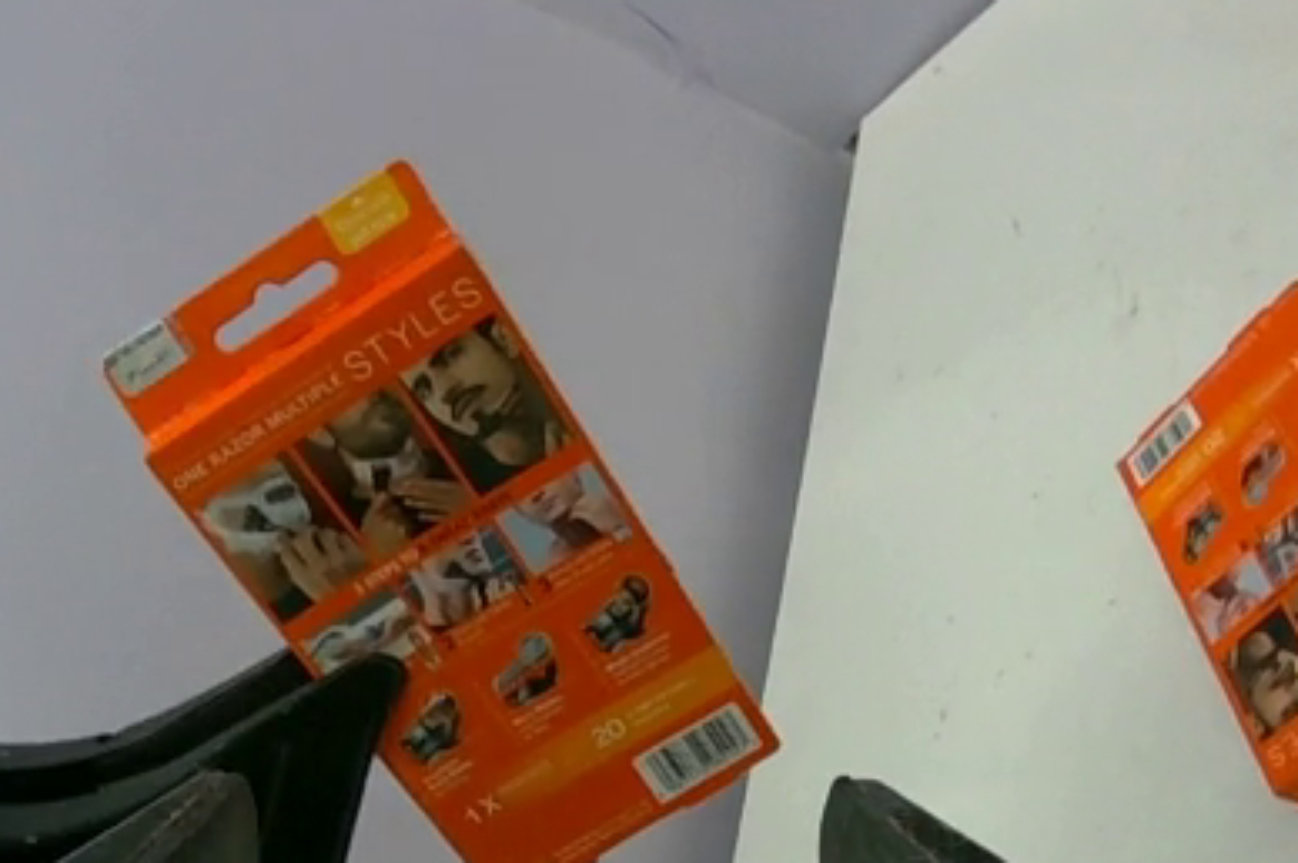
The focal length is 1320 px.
<question>What's the minimum gripper opening that fits around the orange pack at 379,456?</question>
<answer>0.097 m</answer>
<question>longest dimension the orange pack at 379,456</question>
<answer>0.194 m</answer>
<question>distance camera the orange pack at 379,456</question>
<answer>0.342 m</answer>
